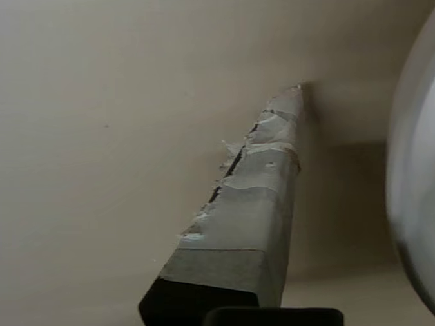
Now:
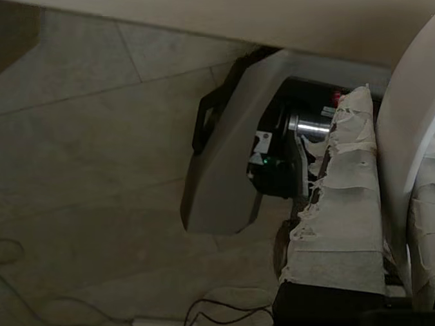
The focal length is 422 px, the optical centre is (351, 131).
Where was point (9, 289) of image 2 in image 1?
out of view
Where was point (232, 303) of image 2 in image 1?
out of view
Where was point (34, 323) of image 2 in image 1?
out of view
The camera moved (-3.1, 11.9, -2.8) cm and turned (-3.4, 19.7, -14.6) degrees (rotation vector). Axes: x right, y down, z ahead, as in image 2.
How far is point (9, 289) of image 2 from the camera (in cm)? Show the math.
Same point in image 1: out of view, so can't triangulate
Estimated depth ≈ 138.1 cm
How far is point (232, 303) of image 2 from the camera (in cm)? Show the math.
Same point in image 1: out of view, so can't triangulate
Estimated depth ≈ 163.3 cm
